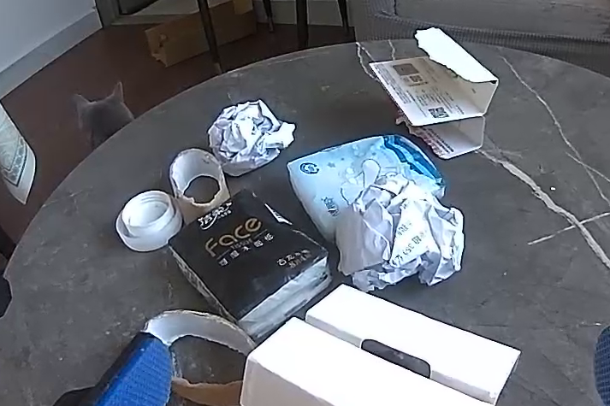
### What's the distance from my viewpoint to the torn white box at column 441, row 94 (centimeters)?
33.3 centimeters.

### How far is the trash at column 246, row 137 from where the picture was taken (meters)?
0.307 meters.

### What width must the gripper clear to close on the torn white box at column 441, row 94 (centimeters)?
5.8 centimeters.

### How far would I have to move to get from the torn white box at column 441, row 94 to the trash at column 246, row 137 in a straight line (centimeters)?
12.5 centimeters.

